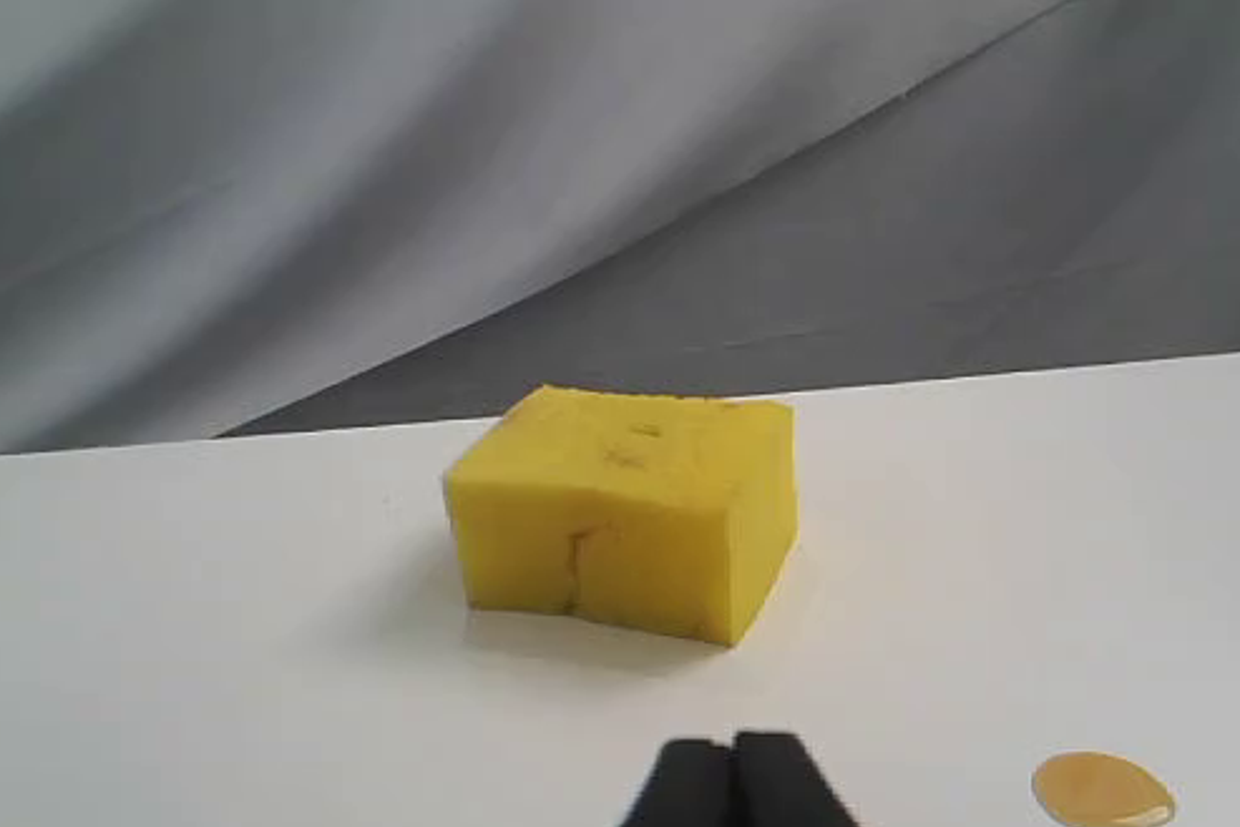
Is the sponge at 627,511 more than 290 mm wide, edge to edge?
No.
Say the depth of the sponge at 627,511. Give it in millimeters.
~468 mm.
